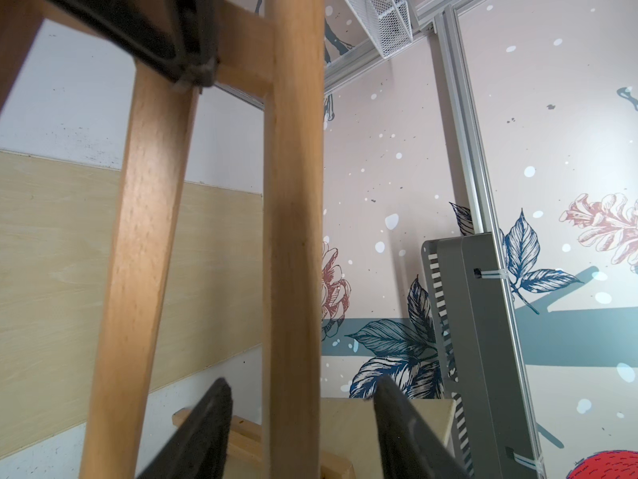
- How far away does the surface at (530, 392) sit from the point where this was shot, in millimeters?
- 463 mm
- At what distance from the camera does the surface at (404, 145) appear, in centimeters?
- 59.2 cm
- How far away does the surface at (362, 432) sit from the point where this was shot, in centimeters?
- 36.0 cm
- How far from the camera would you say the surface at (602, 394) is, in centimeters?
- 44.3 cm
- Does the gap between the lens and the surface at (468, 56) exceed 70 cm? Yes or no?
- no
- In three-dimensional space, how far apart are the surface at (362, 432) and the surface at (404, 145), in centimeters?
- 50.1 cm
